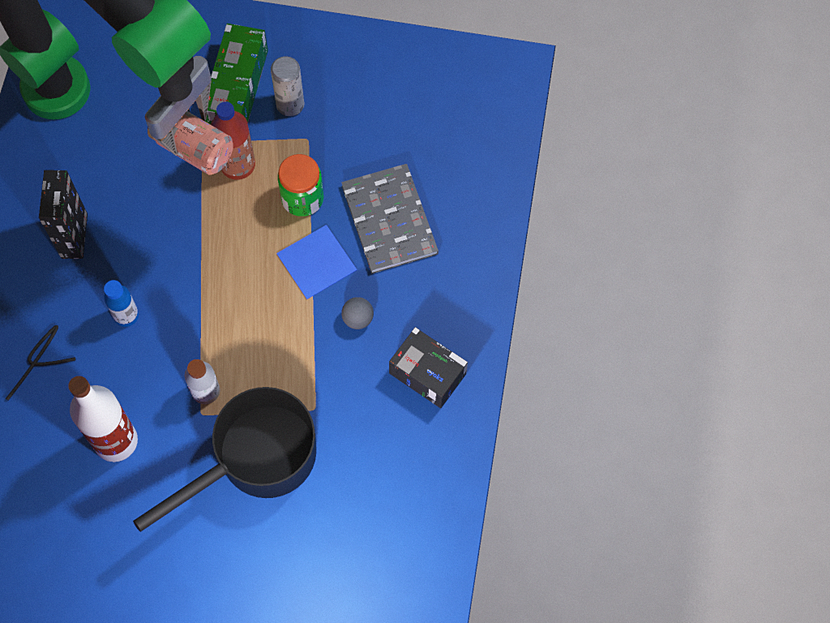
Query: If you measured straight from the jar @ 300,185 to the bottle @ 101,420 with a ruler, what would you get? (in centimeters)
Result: ~56 centimetres
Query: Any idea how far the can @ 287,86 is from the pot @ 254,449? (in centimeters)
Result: ~66 centimetres
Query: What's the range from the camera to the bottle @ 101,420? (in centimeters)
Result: ~221 centimetres
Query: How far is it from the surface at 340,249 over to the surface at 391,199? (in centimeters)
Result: ~13 centimetres
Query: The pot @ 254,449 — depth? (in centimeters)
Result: ~240 centimetres
